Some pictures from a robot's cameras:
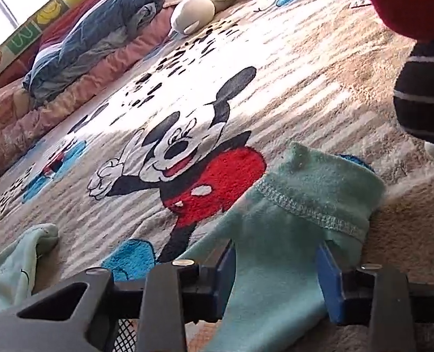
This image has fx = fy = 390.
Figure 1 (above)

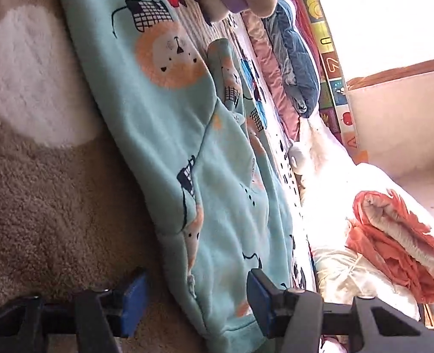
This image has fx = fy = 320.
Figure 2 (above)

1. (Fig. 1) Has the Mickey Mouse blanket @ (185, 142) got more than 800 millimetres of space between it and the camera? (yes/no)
no
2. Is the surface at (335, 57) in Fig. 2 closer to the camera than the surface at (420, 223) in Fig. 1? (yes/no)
no
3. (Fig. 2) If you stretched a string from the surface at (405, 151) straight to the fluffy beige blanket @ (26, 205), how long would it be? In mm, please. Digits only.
2289
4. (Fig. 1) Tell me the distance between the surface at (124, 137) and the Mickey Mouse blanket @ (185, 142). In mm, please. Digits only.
186
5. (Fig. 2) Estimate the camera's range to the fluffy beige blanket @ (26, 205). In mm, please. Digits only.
97
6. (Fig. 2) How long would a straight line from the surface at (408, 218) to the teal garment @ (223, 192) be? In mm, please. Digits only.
1052
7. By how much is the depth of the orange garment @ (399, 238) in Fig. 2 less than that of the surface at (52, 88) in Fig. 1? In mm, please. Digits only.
242
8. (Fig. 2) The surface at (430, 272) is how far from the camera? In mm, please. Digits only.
957
